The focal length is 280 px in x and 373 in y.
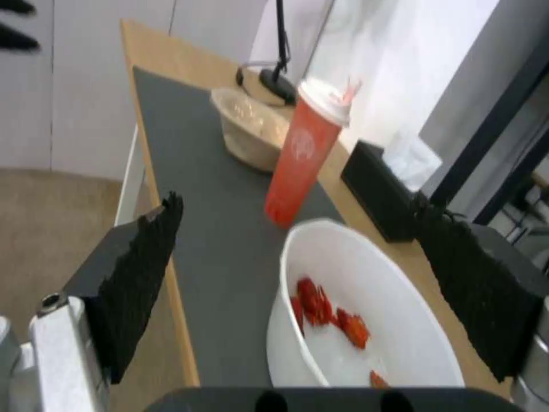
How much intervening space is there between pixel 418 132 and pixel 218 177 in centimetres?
58.6

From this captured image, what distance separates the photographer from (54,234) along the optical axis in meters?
1.10

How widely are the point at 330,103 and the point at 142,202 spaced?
4.068ft

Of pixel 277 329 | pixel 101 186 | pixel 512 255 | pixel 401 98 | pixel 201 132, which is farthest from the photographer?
pixel 101 186

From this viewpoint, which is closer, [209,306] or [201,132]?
[209,306]

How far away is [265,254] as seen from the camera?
1.423ft

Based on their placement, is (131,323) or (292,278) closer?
(131,323)

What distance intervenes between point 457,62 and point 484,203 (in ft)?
2.43

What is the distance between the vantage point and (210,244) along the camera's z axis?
394mm

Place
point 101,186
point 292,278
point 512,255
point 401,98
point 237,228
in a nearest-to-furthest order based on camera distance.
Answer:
point 512,255 → point 292,278 → point 237,228 → point 401,98 → point 101,186

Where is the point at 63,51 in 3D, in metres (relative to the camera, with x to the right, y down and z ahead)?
(-0.816, -0.447, 1.070)

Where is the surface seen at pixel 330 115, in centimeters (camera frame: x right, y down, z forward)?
(8.0, -9.6, 39.4)

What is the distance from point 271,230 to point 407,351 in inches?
9.44

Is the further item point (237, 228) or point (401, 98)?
point (401, 98)

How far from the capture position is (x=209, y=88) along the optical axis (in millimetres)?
728

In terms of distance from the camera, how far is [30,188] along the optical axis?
3.848 feet

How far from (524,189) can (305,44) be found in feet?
4.52

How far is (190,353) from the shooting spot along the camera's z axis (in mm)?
290

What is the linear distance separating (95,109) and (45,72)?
0.617ft

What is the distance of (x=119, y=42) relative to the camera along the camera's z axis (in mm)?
1133

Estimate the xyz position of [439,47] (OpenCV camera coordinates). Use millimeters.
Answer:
(446, -318, 736)

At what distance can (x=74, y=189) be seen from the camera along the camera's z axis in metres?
1.26

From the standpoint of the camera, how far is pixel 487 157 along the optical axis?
3.368 ft
